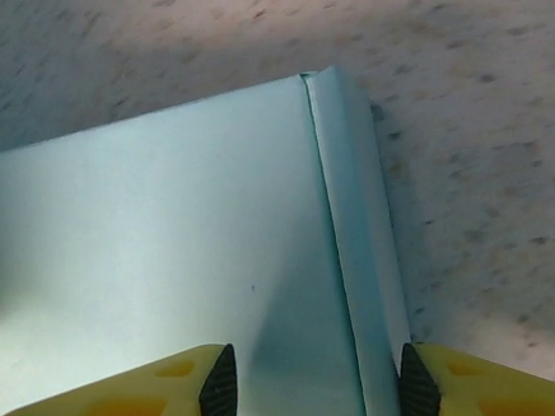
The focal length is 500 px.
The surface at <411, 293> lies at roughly 13 cm from the camera.
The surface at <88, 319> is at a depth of 12 cm.
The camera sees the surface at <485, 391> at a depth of 7 cm.
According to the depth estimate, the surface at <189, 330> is 11 cm from the camera.
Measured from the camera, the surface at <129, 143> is 11 cm away.
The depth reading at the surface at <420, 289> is 13 cm.
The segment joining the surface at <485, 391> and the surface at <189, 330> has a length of 6 cm.
